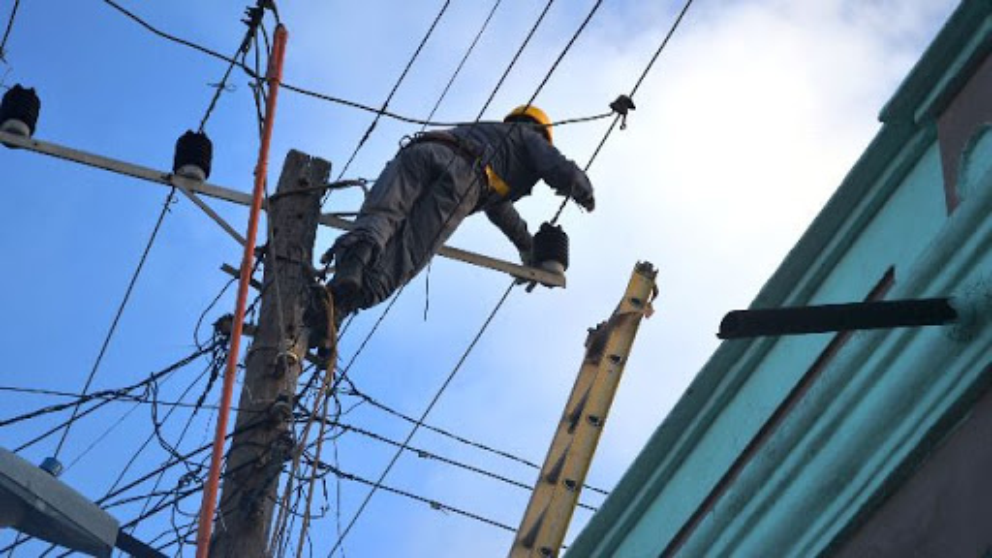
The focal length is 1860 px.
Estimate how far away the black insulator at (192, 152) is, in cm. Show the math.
Edge pixels: (192, 130), (192, 179)
Physical size ≈ 30.2 cm
Apparent size = 179 - 130 = 49 px
Depth = focal length * physical size / apparent size = 1860 * 30.2 / 49 = 1146.4 cm
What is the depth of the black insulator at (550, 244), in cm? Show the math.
Edge pixels: (548, 222), (548, 269)
Physical size ≈ 29.3 cm
Apparent size = 269 - 222 = 47 px
Depth = focal length * physical size / apparent size = 1860 * 29.3 / 47 = 1159.5 cm
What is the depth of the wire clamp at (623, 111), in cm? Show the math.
Edge pixels: (613, 101), (625, 128)
Physical size ≈ 16.0 cm
Apparent size = sqrt((625 - 613)^2 + (128 - 101)^2) = 30 px
Depth = focal length * physical size / apparent size = 1860 * 16.0 / 30 = 992.0 cm
